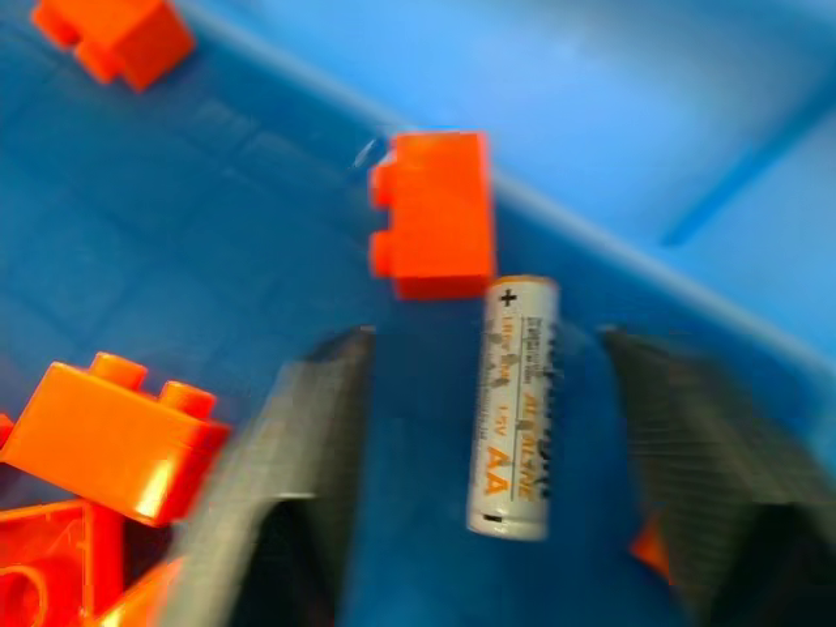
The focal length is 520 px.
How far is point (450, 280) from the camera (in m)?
0.109
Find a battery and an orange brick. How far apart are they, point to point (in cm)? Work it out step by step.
Battery: at (512, 438), depth: about 10.2 cm
Orange brick: at (436, 254), depth: about 10.8 cm
Gap in the image plane: about 4.0 cm
Depth gap = 10.8 - 10.2 = 0.6 cm
Straight-line distance = sqrt(gap in the image plane^2 + depth gap^2) = sqrt(4.0^2 + 0.6^2) = 4.0 cm
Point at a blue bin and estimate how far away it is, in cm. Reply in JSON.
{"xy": [187, 222], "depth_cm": 12.7}
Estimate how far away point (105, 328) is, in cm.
12.1
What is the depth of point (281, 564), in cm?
6.1
